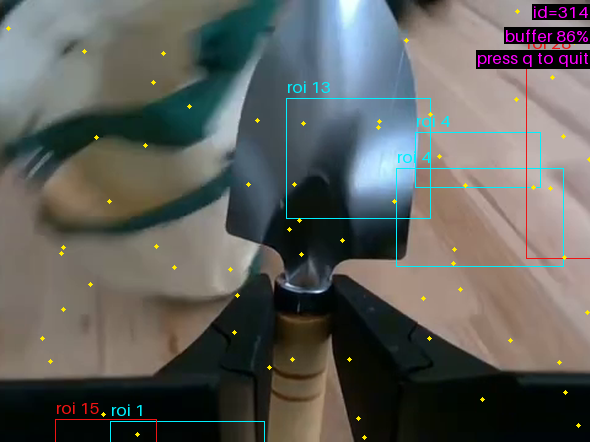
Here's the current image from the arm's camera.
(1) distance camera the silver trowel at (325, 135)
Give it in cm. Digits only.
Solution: 9.6
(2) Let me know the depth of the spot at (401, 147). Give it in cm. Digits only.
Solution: 9.7
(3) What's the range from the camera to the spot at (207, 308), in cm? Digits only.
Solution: 25.1
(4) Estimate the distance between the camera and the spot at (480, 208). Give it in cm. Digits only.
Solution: 27.4
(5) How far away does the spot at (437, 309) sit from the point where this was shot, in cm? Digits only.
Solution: 23.6
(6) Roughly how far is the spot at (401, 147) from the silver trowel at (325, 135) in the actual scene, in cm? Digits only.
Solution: 1.8
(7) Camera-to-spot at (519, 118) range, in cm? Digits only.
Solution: 32.7
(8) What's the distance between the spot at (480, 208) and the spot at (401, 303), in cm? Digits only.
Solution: 9.0
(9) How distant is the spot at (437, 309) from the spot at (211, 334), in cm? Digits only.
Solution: 19.5
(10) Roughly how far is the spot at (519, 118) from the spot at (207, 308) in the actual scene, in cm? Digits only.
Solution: 28.1
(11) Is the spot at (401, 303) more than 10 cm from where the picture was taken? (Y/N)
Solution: Y.
